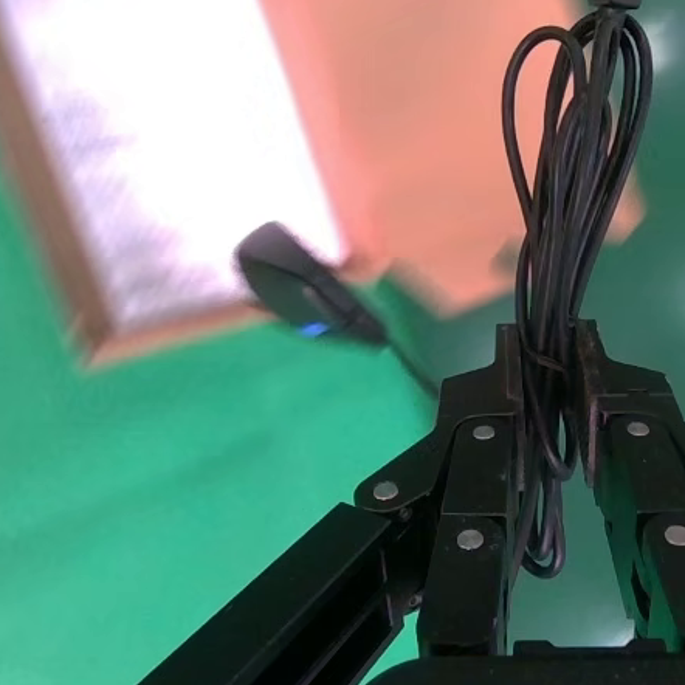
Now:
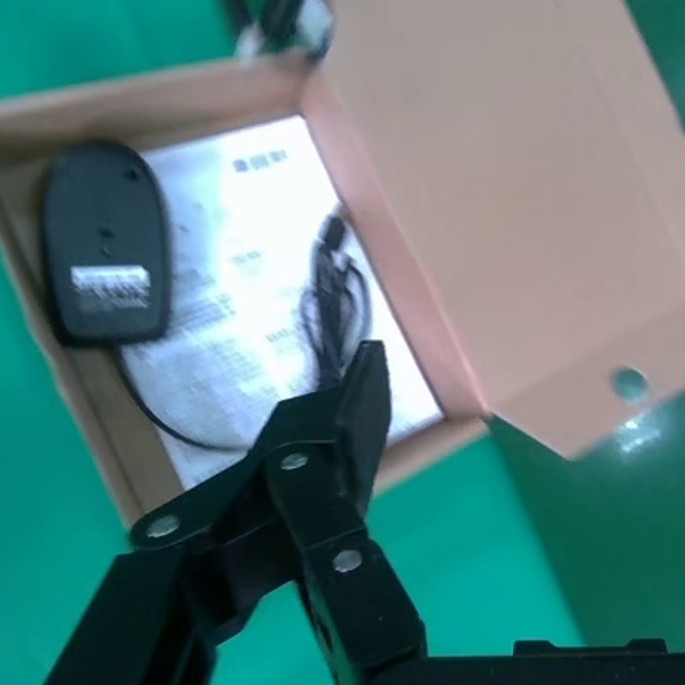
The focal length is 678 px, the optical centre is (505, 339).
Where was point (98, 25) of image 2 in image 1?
out of view
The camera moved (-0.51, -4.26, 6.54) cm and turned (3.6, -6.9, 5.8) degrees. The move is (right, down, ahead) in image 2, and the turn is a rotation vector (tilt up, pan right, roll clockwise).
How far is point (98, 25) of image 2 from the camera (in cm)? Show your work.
Same point in image 1: out of view, so can't triangulate
Estimated depth: about 39.3 cm
